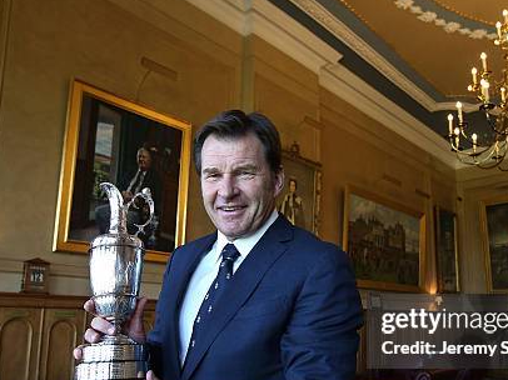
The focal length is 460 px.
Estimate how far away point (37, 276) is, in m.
4.207
